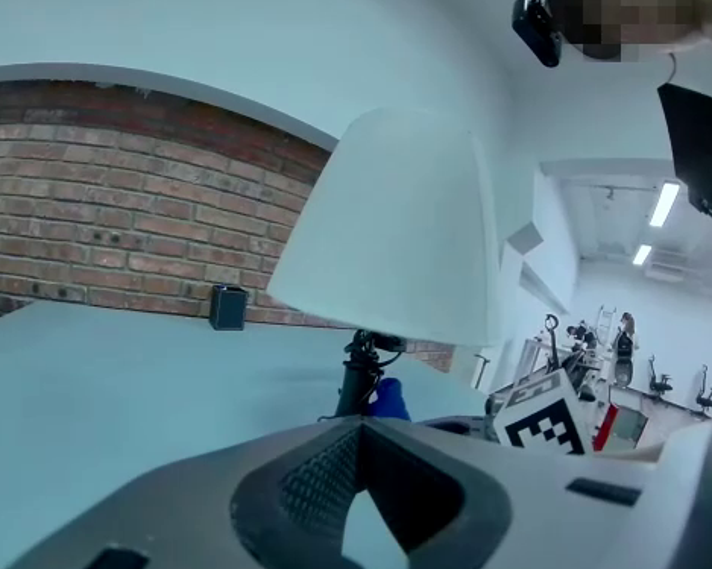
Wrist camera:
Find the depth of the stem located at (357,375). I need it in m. About 0.229m
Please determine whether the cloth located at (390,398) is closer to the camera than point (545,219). Yep
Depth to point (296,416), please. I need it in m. About 0.325m
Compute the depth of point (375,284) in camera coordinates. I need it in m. About 0.131m
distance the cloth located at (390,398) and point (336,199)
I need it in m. About 0.216m
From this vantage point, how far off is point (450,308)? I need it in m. About 0.129m
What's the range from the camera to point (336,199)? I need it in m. About 0.155m
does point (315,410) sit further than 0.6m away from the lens Nope
